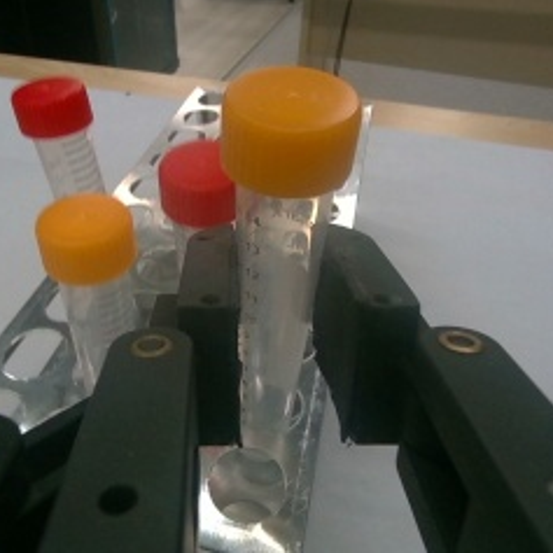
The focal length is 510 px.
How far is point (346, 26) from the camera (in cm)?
141.1
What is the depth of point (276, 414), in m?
0.11
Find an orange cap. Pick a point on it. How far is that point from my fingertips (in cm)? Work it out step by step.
Where the fingertips would meet: pixel (279, 302), depth ≈ 11.2 cm
Orange cap: pixel (290, 127), depth ≈ 6.5 cm
Forward = object depth − fingertip depth = 6.5 − 11.2 = -4.7 cm
Right of the fingertips ≈ -0.2 cm
Down from the fingertips ≈ -2.5 cm
Distance = √(forward² + right² + down²) = √((-4.7)² + (-0.2)² + (-2.5)²) = 5.3 cm
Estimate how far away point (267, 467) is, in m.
0.12
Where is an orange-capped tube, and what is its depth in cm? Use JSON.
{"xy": [85, 229], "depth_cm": 10.7}
